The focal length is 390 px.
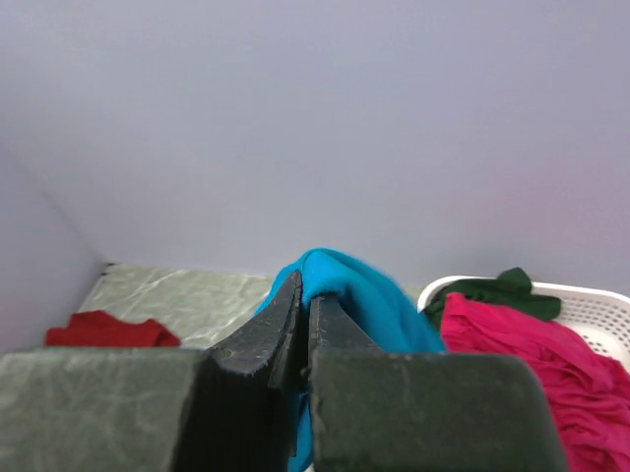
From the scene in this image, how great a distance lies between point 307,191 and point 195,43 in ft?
0.886

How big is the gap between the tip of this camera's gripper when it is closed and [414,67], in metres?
0.400

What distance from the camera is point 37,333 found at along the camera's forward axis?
0.786 metres

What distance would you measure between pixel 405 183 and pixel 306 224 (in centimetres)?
20.1

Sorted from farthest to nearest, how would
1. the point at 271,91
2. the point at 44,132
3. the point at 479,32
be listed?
the point at 44,132, the point at 271,91, the point at 479,32

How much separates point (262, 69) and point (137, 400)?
0.527 m

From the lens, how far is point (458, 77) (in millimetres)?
462

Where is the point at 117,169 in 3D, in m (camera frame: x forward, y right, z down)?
(0.699, -0.373, -0.118)

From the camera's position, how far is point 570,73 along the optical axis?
43.5cm

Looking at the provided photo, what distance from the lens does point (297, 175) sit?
62.5 cm

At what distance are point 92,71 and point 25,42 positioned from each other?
0.308 ft

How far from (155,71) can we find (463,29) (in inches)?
15.89

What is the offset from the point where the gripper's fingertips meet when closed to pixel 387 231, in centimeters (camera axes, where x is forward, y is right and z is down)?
(53.1, 11.8, -2.3)

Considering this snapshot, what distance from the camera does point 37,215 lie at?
2.576 feet

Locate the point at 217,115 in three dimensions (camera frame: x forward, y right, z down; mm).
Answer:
(569, -156, -175)

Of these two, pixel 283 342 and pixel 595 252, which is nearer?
pixel 283 342

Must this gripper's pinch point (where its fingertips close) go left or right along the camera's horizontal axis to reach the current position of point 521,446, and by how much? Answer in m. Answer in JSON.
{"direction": "right", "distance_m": 0.020}

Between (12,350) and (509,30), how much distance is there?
97.0 centimetres

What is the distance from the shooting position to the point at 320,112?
1.750 feet

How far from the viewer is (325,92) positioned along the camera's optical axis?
1.674 feet

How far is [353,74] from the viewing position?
0.485 m

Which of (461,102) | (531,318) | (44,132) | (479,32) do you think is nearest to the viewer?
(479,32)

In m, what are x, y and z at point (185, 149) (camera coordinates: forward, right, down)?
(0.631, -0.225, -0.138)

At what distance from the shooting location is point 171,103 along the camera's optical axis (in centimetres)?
56.9

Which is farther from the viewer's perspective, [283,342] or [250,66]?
[250,66]

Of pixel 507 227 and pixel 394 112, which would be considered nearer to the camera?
pixel 394 112

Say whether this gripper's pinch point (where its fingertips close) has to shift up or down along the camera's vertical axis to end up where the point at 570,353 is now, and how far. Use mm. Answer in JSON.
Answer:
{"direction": "down", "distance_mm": 145}
